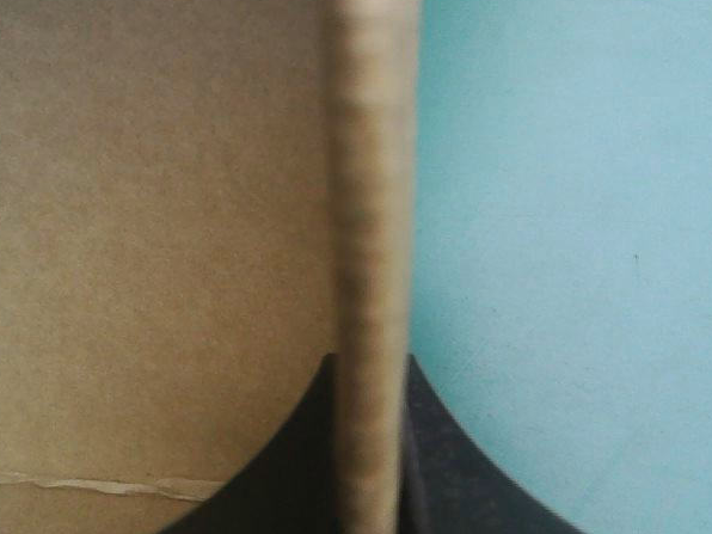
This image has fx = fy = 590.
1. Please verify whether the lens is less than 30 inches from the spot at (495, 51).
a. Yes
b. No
a. Yes
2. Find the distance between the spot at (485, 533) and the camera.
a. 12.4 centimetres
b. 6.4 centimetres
b. 6.4 centimetres
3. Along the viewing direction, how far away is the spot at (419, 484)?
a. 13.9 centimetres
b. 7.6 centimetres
b. 7.6 centimetres
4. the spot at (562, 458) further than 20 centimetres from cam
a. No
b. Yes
b. Yes
